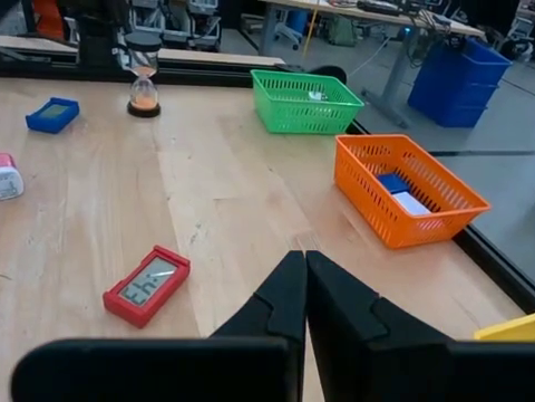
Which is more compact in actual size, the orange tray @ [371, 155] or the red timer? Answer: The red timer.
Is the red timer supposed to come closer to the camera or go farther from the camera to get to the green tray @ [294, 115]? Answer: Farther.
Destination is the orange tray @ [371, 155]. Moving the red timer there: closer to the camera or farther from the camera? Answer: Farther.
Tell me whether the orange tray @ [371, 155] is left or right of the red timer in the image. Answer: Right.
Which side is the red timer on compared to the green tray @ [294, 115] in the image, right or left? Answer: Left.
